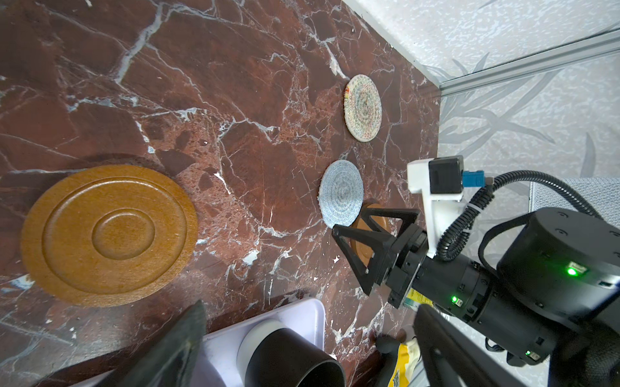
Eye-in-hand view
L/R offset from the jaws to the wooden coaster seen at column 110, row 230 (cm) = 16.1 to the left
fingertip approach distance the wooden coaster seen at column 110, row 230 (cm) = 8.7
